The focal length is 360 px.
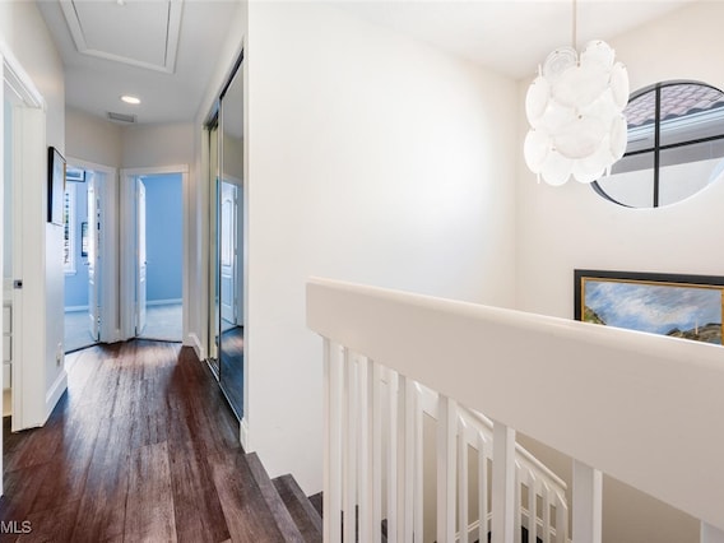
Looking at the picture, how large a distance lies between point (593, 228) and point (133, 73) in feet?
13.1

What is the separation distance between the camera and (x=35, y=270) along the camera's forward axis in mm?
2170

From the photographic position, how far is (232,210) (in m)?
2.50

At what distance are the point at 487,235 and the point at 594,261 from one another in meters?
0.81

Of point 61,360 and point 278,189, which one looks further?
point 61,360

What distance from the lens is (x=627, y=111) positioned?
268 cm

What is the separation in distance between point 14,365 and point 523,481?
3.00m

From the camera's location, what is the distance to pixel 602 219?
2.75 m

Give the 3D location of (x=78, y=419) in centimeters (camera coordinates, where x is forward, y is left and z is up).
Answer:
(228, 186, -97)

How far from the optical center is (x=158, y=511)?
152cm

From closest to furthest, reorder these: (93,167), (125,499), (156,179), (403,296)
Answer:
(403,296) → (125,499) → (93,167) → (156,179)

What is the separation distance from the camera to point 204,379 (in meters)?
3.10

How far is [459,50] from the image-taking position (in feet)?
8.99

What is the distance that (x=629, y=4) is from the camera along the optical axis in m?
2.33

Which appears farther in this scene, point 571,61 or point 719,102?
point 719,102

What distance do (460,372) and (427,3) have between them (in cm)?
252

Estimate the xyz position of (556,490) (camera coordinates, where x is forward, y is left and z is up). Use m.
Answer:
(1.96, -1.05, -1.18)

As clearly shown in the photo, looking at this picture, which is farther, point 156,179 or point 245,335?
point 156,179

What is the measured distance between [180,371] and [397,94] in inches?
118

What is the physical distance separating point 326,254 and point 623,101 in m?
1.61

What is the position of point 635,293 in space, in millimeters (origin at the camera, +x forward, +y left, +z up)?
(2549, -1909, -155)

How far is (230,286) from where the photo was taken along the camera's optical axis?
265 cm

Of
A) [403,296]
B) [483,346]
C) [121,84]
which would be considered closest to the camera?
[483,346]
